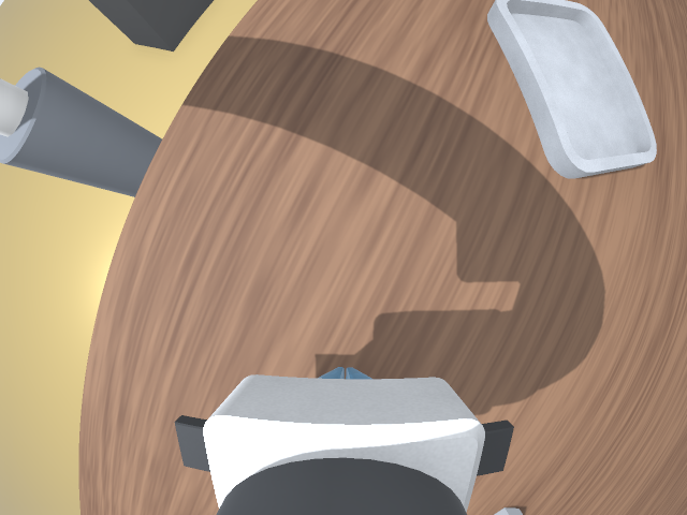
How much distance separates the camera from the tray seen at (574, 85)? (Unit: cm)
14.4
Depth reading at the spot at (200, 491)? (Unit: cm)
15.6
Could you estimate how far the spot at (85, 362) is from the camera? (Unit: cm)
88.8
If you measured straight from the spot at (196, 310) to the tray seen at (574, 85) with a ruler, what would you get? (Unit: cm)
27.1
